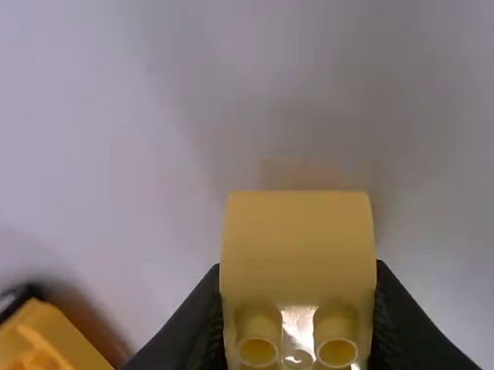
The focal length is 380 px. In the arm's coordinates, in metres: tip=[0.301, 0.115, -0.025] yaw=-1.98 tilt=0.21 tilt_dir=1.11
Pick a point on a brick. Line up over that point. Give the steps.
Brick: pixel (298, 247)
Going straight down, the gripper lands at: (300, 283)
Gap right in the image ≈ 0.001 m
Gap up in the image ≈ 0.019 m
Image right, in the arm's axes = (cos(yaw), sin(yaw)) = (cos(-1.98), sin(-1.98)) = (-0.398, -0.917)
Image up, in the arm's axes = (-sin(yaw), cos(yaw)) = (0.917, -0.398)
Move = gap right * image right + gap up * image up = 0.001 * (-0.398, -0.917) + 0.019 * (0.917, -0.398) = (0.017, -0.008) m
New position = tip + move = (0.301, 0.115) + (0.017, -0.008) = (0.318, 0.107) m
Distance to move = sqrt(0.017^2 + (-0.008)^2) = 0.019 m
Lined up already (within 0.02 m)? 0.019 < 0.02, so yes
